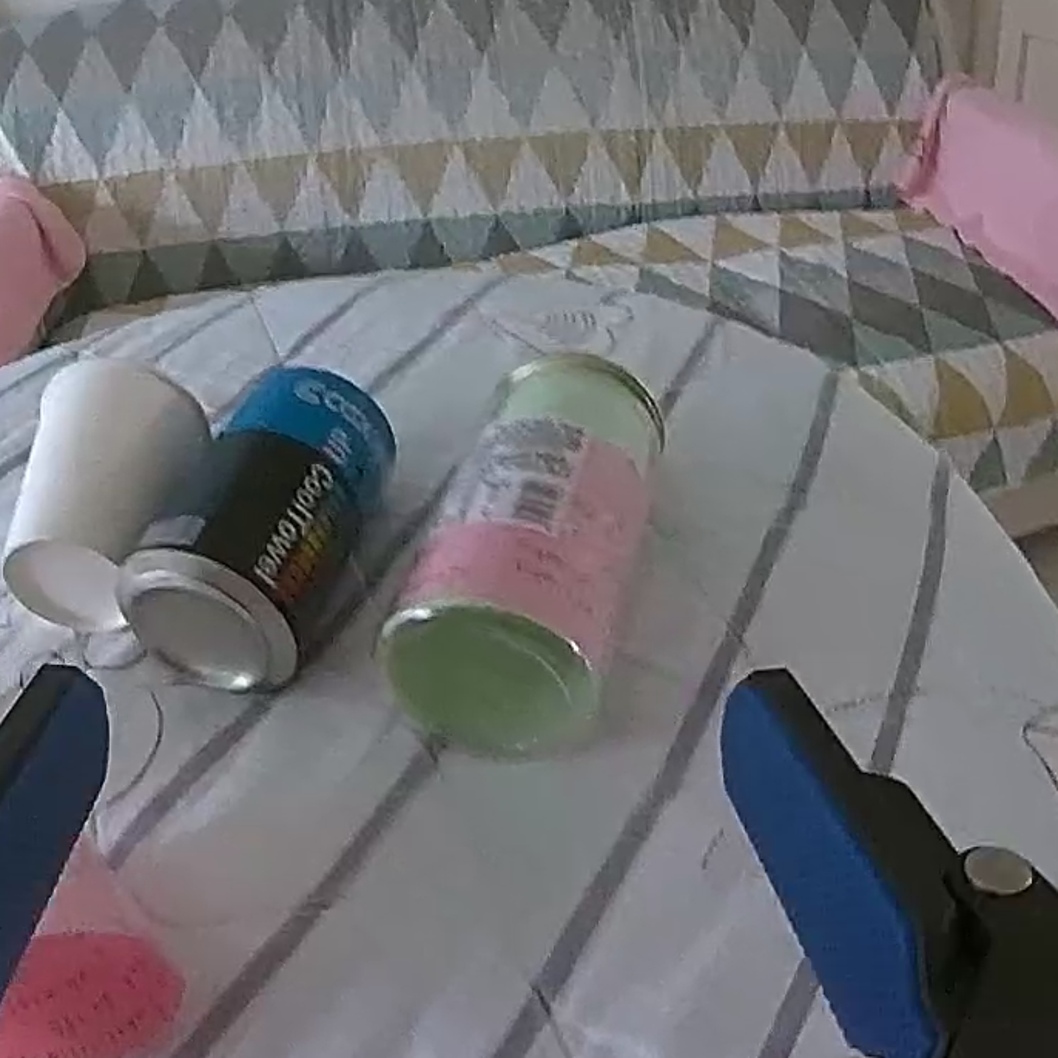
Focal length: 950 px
If this photo were mirrored left to right, would the pink cup end up on the right half?
A. no
B. yes

B

If something struck the pink cup on its left as seen in the photo, would the pink cup move toward the middle or the edge of the frame?
A. the edge
B. the middle

B

